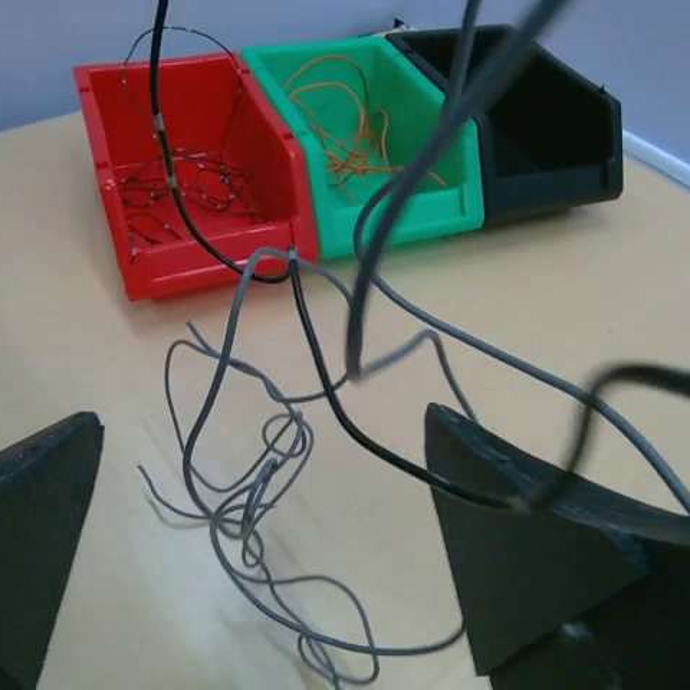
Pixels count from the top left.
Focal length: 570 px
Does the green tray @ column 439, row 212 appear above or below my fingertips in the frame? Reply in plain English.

In the frame, the green tray @ column 439, row 212 is above the fingertips.

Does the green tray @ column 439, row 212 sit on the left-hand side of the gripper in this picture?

No.

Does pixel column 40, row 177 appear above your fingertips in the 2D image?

Yes.

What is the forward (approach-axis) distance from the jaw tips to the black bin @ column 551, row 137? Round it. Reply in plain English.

The black bin is 0.34 m ahead.

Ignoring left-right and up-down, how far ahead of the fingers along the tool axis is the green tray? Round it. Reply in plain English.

Approximately 0.23 m.

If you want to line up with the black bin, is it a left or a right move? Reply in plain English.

Hmm, right.

